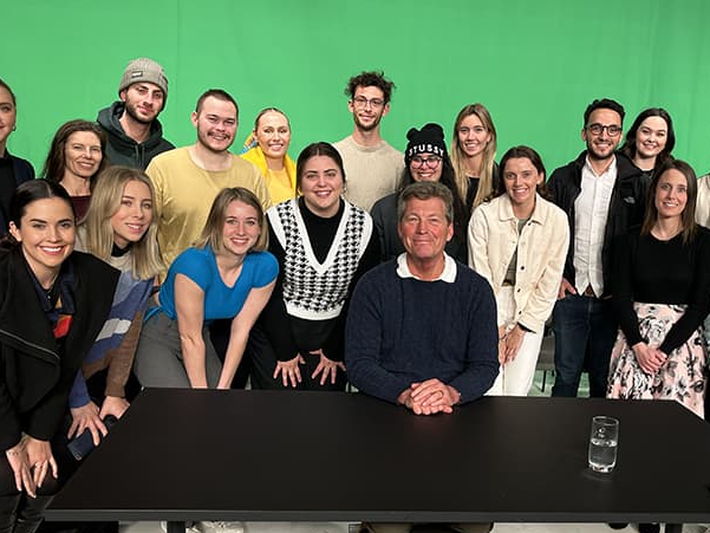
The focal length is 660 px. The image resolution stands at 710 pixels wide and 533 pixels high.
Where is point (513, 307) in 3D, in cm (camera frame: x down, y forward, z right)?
(19, 297, 72)

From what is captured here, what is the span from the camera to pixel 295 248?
2695 mm

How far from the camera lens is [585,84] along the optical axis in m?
5.13

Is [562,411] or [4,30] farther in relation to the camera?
[4,30]

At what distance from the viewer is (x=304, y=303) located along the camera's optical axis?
2.74 meters

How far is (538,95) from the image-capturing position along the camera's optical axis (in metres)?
5.13

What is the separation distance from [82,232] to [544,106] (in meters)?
3.82

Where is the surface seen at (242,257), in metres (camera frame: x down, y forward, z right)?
(-0.04, 2.61, -0.43)

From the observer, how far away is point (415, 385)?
194cm

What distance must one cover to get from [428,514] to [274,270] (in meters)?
1.48

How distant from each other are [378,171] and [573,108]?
8.28 ft

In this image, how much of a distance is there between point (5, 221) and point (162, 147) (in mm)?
938

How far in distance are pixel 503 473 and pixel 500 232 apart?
156 cm

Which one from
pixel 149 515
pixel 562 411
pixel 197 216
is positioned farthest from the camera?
pixel 197 216

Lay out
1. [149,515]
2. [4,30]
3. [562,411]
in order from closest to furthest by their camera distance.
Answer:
1. [149,515]
2. [562,411]
3. [4,30]

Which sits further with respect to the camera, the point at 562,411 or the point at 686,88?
the point at 686,88

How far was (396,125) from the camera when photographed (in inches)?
203

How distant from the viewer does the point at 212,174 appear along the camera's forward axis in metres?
3.02

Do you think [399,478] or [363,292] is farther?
[363,292]

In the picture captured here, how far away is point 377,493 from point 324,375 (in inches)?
55.8

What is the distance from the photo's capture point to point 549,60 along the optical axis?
509 centimetres

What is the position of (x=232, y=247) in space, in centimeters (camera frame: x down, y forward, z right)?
(-7, 254, -46)

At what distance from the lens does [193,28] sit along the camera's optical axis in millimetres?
4963
